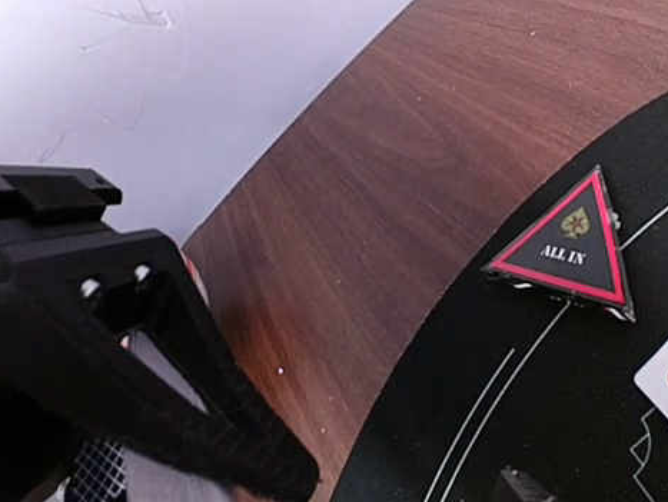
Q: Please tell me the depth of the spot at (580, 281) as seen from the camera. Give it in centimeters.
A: roughly 16.7cm
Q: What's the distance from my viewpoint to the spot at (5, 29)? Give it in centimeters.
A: roughly 32.8cm
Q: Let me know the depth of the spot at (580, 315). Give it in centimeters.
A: roughly 17.0cm
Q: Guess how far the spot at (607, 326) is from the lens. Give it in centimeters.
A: roughly 16.1cm
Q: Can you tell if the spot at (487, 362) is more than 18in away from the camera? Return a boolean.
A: false
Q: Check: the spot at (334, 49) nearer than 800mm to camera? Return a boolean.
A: true
